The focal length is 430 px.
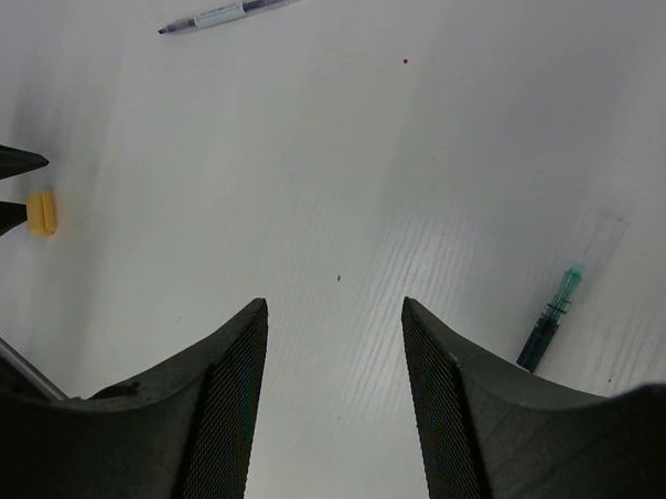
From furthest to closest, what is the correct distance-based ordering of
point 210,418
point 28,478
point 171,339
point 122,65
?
point 122,65
point 171,339
point 210,418
point 28,478

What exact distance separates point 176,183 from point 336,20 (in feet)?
0.562

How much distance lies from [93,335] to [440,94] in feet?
1.158

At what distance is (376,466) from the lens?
25.3 cm

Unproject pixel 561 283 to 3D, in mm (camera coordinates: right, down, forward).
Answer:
(112, 17, 209)

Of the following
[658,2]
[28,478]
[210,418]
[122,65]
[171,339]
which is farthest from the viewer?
[122,65]

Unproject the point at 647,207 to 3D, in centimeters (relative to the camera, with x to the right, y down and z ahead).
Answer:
(14.5, -1.9, 19.4)

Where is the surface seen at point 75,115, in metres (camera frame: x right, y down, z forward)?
(-0.248, -0.130, 0.415)

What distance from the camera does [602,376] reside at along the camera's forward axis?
7.88 inches

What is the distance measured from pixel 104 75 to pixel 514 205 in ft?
1.235

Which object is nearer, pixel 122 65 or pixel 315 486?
pixel 315 486

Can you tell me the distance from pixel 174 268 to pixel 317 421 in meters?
0.163

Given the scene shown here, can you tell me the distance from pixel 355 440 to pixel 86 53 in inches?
16.54

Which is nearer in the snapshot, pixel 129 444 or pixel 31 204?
pixel 129 444

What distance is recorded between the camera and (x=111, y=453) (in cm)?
5.1

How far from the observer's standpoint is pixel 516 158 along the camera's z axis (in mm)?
223

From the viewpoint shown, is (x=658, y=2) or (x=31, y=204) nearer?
(x=658, y=2)

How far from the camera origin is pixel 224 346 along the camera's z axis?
102mm

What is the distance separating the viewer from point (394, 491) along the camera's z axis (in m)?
0.247

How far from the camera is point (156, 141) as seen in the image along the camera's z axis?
14.04 inches

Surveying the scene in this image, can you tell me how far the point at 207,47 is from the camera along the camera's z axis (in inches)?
13.12

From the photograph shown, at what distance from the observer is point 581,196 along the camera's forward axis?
0.207m
